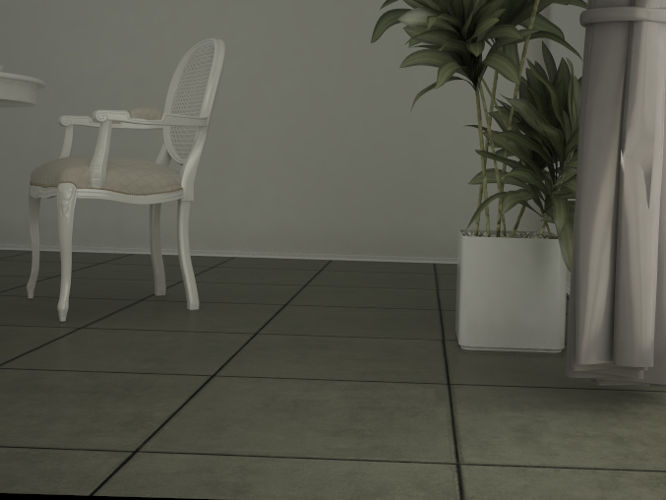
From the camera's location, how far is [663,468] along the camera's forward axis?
1638 millimetres

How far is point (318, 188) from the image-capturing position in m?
5.24

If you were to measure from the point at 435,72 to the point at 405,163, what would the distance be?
57 centimetres

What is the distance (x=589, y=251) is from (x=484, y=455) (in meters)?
0.56

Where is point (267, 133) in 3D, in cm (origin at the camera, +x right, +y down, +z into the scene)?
(-40, -70, 525)

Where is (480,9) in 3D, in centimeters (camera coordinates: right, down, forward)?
(42, -69, 245)

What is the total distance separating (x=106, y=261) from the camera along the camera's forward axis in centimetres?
494

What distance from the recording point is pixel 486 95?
5088 mm

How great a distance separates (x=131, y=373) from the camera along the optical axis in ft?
7.71

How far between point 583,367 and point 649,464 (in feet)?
1.27

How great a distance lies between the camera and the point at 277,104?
5.22 m

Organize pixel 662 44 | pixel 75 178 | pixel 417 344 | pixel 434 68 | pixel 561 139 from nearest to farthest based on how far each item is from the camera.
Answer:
1. pixel 662 44
2. pixel 561 139
3. pixel 417 344
4. pixel 75 178
5. pixel 434 68

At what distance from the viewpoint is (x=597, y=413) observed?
201 centimetres

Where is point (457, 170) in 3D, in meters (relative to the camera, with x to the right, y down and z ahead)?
(0.75, -0.47, 5.15)

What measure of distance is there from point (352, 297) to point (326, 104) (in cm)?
181

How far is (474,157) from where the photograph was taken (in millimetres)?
5129

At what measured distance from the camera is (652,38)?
1918mm

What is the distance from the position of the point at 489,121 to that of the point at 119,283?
6.79 feet

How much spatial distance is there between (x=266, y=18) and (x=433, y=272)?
1.84m

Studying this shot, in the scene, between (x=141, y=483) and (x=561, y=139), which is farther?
(x=561, y=139)

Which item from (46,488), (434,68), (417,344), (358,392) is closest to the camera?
(46,488)

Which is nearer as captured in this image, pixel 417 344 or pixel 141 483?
pixel 141 483

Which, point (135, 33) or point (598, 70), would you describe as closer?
point (598, 70)
